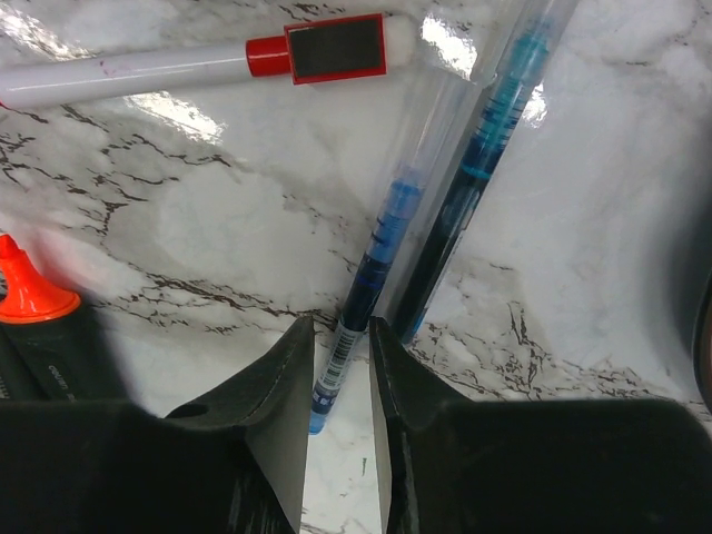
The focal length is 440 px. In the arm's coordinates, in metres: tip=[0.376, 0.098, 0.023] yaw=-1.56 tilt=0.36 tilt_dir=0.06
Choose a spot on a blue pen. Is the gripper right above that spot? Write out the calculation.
Blue pen: pixel (542, 21)
Spot straight below the gripper: (341, 327)
Offset right in the picture ~ 0.052 m
Offset up in the picture ~ 0.090 m
Picture right, in the arm's axes = (cos(yaw), sin(yaw)) = (cos(-1.56), sin(-1.56)) = (0.011, -1.000)
Picture up, in the arm's axes = (-sin(yaw), cos(yaw)) = (1.000, 0.011)
Move = offset right * picture right + offset up * picture up = 0.052 * (0.011, -1.000) + 0.090 * (1.000, 0.011) = (0.091, -0.051) m
New position = tip + move = (0.376, 0.098) + (0.091, -0.051) = (0.467, 0.047) m
Length of the move = sqrt(0.091**2 + (-0.051)**2) = 0.104 m
Lined up (within 0.02 m)? 0.104 >= 0.02, so no
